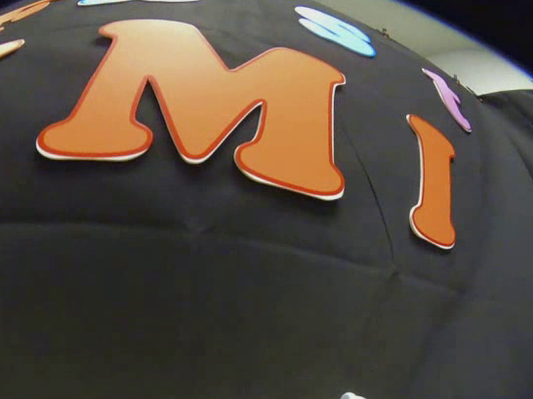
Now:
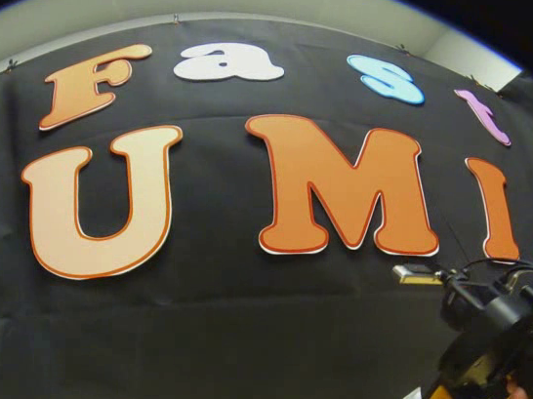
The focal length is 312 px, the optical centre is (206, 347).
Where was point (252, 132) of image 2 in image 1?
[104, 33]
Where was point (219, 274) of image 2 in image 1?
out of view
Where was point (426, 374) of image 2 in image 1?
[298, 379]
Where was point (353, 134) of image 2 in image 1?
[251, 47]
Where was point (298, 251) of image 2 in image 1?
[94, 155]
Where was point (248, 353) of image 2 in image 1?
out of view
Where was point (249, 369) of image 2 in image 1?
out of view
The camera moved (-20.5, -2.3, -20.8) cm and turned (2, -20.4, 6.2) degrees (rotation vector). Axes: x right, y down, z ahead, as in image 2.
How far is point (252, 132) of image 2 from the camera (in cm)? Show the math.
Same point in image 1: (104, 33)
Lens distortion: too large to triangulate
Depth ≈ 44.2 cm
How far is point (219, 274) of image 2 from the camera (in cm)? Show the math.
Same point in image 1: out of view, so can't triangulate
Depth ≈ 52.1 cm
